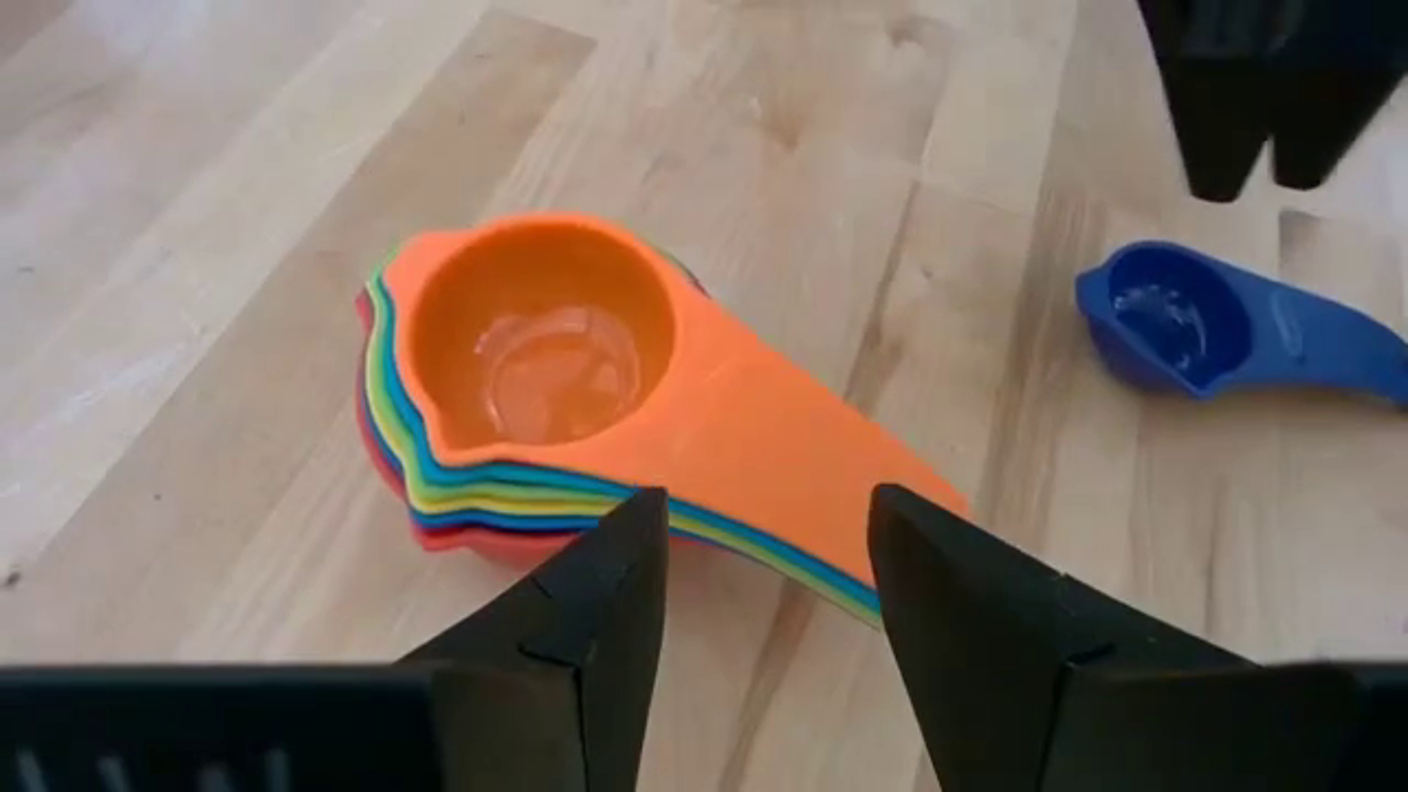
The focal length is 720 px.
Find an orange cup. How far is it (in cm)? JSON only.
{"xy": [579, 370], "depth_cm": 16.1}
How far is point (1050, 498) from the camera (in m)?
0.216
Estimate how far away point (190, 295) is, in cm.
22.2
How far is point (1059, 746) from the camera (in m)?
0.060
